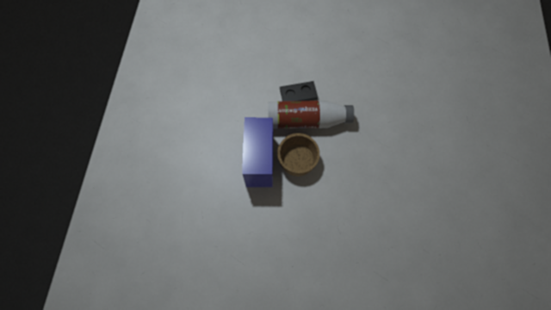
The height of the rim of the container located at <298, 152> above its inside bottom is 0.03 meters.
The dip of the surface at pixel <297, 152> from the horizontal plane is 0 degrees.
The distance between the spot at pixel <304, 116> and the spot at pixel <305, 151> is 0.06 meters.
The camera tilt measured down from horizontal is 69 degrees.
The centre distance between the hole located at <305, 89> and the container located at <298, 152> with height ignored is 0.13 meters.
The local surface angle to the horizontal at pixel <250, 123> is 0 degrees.
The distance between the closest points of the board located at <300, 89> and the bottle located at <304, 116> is 0.01 meters.
